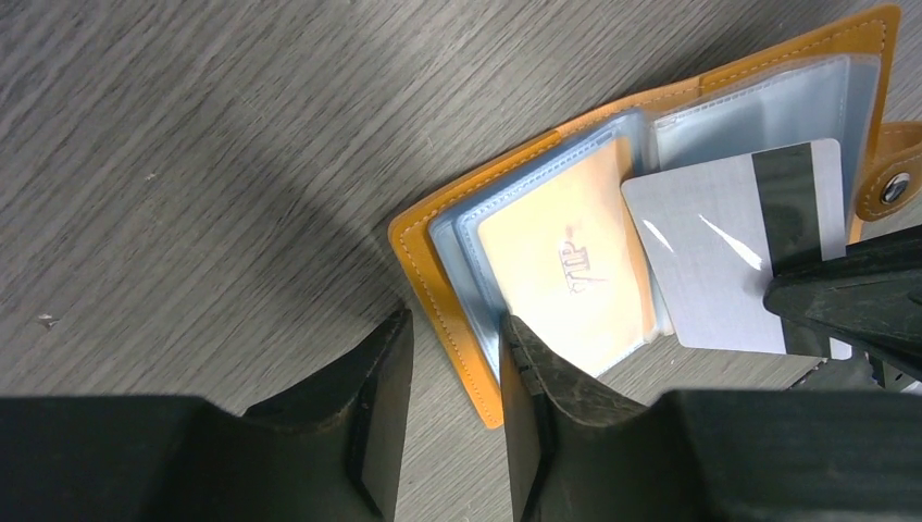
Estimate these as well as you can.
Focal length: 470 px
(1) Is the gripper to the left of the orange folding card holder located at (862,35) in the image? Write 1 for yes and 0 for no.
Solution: 1
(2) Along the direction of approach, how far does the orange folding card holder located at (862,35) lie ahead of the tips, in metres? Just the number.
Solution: 0.050
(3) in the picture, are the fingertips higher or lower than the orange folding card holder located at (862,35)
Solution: lower
